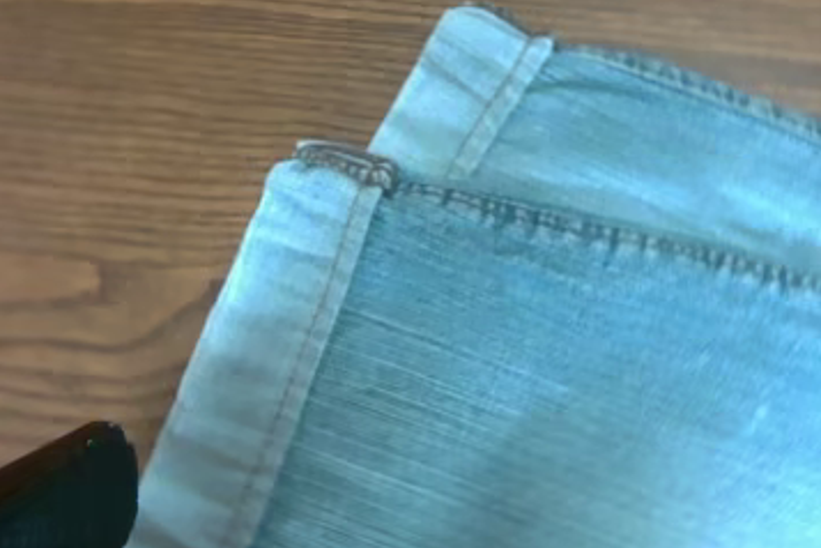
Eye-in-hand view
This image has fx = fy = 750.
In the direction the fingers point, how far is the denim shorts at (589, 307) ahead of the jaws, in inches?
5.0 in

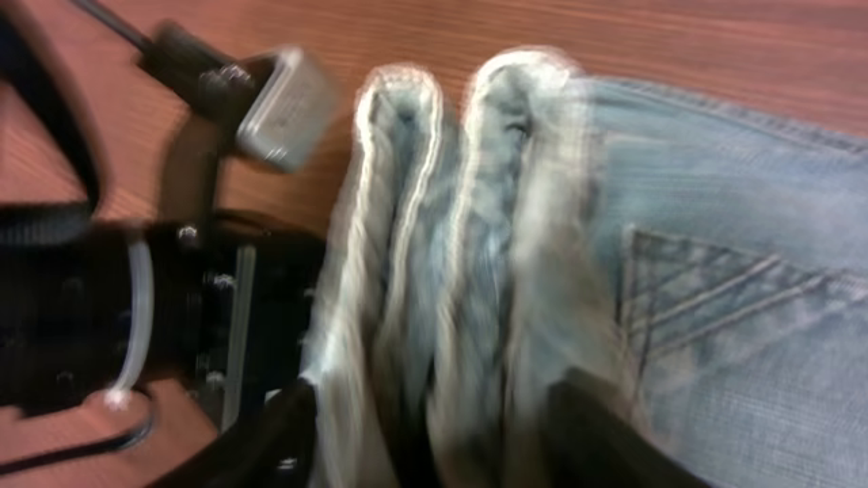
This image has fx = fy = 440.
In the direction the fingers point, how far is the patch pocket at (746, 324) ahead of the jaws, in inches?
3.0 in

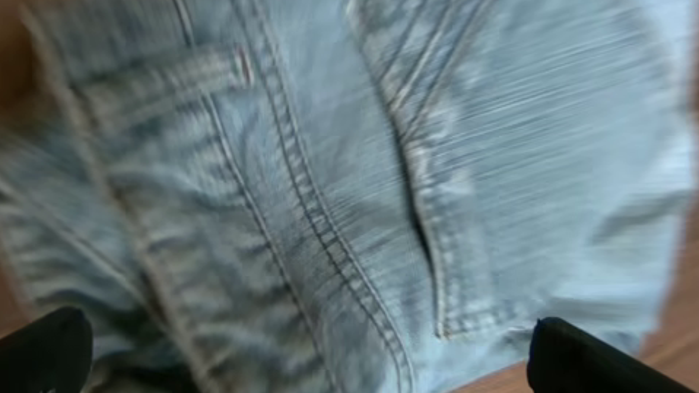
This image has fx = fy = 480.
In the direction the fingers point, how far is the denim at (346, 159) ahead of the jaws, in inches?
3.4 in

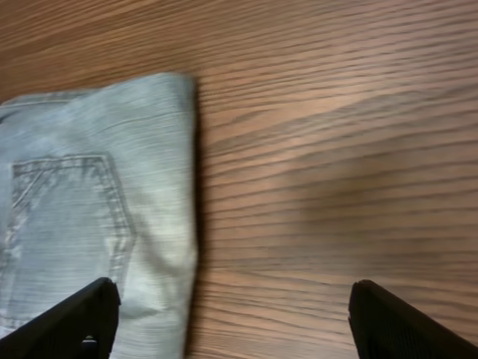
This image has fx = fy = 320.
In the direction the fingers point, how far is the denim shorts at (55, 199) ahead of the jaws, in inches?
5.8 in

